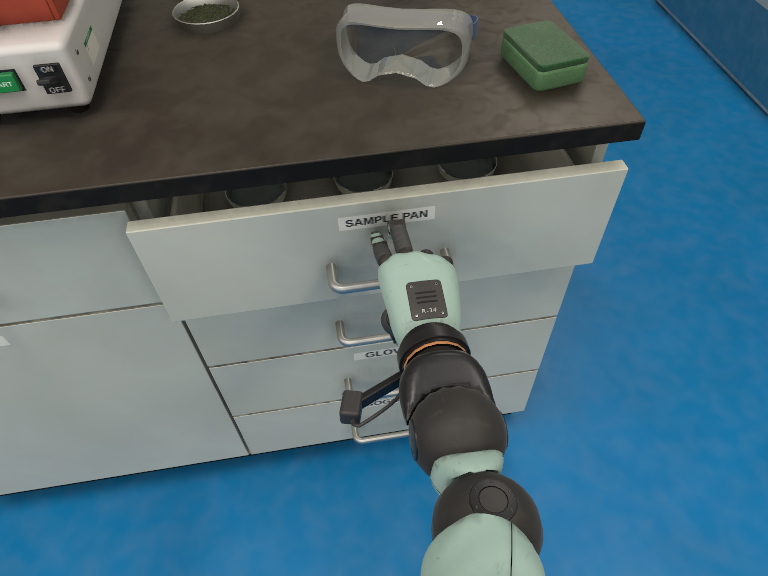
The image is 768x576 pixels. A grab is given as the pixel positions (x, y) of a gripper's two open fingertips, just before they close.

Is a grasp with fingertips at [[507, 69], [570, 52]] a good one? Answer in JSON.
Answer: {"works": true}

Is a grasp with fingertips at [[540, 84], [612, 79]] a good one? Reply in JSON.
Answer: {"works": false, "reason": "finger_hits_object"}

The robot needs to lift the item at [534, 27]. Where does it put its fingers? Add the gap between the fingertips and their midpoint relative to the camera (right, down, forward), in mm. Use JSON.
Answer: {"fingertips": [[521, 82], [590, 74]], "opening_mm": 82, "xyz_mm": [197, -240, 647]}

